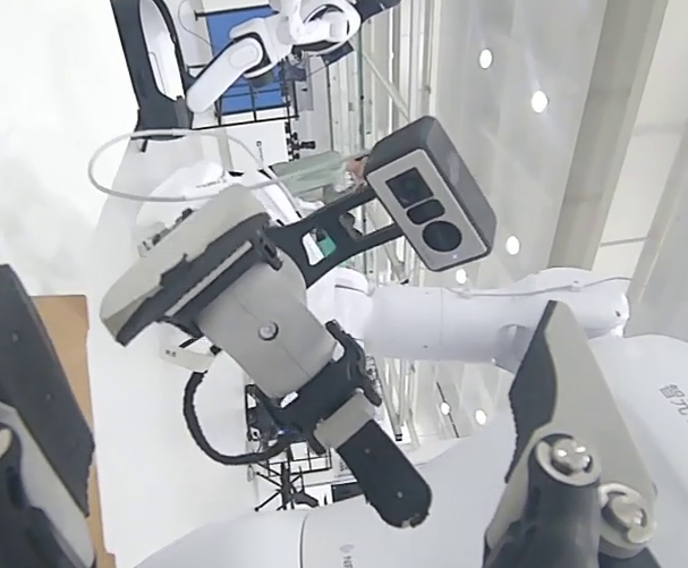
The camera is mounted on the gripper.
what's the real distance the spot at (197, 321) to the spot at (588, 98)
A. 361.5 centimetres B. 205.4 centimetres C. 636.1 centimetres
C
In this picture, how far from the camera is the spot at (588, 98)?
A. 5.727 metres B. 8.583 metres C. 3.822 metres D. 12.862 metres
A
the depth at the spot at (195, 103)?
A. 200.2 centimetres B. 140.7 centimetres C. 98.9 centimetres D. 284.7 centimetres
D
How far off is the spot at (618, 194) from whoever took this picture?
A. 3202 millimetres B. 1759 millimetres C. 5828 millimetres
C
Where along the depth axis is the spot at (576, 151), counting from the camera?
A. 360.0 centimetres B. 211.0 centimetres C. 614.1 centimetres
C
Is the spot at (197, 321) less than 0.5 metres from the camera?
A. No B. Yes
B
